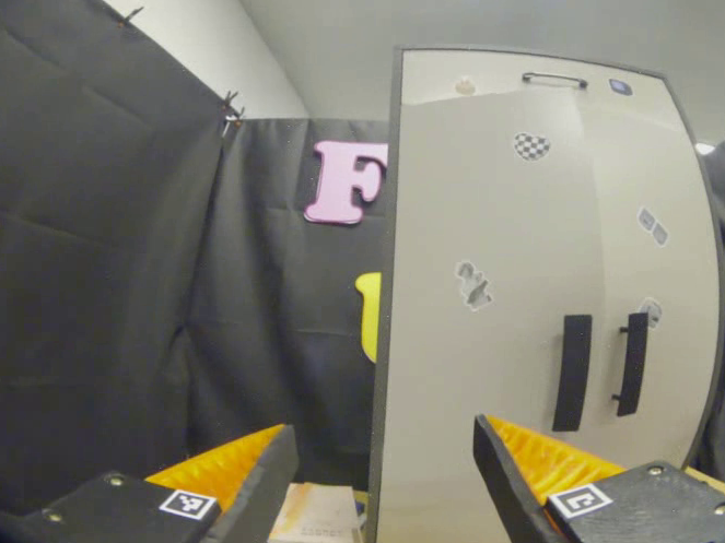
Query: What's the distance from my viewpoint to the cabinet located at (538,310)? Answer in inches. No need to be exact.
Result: Depth: 16 inches.
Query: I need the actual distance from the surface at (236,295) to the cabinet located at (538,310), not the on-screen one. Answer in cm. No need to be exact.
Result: They're about 87 centimeters apart.
